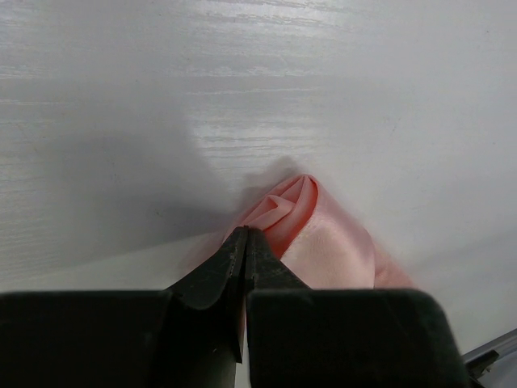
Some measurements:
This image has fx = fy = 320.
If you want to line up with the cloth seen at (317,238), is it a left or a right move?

right

